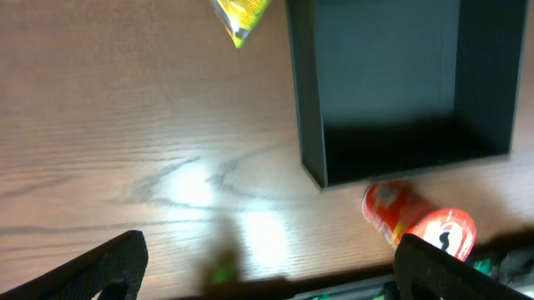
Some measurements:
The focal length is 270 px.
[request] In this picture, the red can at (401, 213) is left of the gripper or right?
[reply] right
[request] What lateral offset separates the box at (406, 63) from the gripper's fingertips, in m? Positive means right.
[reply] +0.160
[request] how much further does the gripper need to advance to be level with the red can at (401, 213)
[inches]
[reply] 6.0
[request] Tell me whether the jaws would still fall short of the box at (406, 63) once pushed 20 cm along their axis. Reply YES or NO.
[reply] YES
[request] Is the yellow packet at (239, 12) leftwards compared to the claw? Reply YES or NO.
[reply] YES
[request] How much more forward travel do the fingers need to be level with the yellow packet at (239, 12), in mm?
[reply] 207
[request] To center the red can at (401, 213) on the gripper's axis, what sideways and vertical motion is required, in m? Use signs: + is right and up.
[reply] [+0.139, -0.111]
